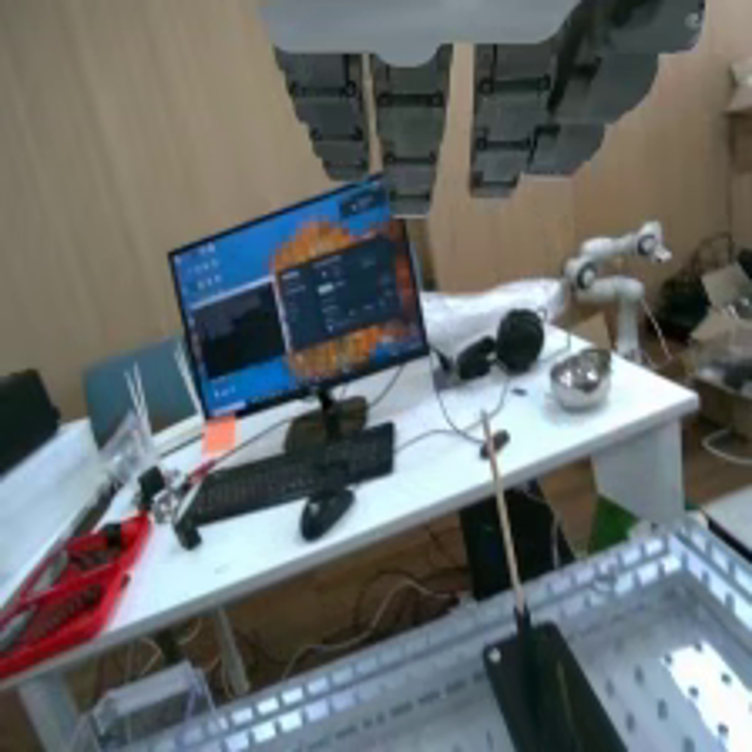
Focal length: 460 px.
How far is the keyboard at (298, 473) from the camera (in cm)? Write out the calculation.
Real size ≈ 43.2 cm
Edge pixels: (191, 504), (391, 447)
Size in the image = √((391 − 191)² + (504 − 447)²) = 208 px
Depth = focal length × real size / size in the image = 460 × 43.2 / 208 = 95.5 cm
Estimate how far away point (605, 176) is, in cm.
277.4
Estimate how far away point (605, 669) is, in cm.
36.6
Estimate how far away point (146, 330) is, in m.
2.727
